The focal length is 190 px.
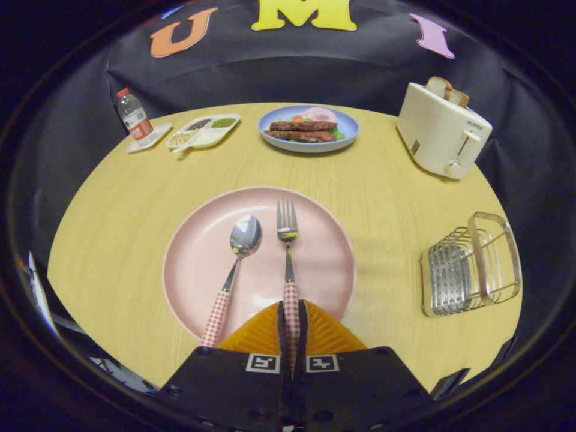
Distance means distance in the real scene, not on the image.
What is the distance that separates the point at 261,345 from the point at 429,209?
0.297 meters

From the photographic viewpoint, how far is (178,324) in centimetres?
15.4

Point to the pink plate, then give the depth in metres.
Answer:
(194, 264), 0.189 metres

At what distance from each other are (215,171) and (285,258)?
20.7 centimetres

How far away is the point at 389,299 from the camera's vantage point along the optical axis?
165 millimetres

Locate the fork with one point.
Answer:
(287, 237)

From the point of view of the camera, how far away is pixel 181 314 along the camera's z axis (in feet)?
0.459

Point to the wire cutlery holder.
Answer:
(470, 264)

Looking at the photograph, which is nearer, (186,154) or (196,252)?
(196,252)

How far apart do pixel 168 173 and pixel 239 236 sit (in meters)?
0.231

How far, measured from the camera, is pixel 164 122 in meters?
0.480

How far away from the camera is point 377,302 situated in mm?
165

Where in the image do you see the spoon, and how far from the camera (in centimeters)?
(242, 240), 19.9 centimeters

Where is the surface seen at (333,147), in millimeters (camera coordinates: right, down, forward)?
(75, -131, 295)

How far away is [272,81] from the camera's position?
491 millimetres

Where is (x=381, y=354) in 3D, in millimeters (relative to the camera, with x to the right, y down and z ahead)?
(41, 71, 56)

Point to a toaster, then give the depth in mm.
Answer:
[442,129], 199 mm

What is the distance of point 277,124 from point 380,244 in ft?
0.940

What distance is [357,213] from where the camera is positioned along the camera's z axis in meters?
0.240

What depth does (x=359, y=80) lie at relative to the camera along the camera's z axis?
44.5 cm

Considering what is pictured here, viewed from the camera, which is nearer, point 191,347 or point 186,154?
point 191,347

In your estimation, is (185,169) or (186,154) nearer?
(185,169)
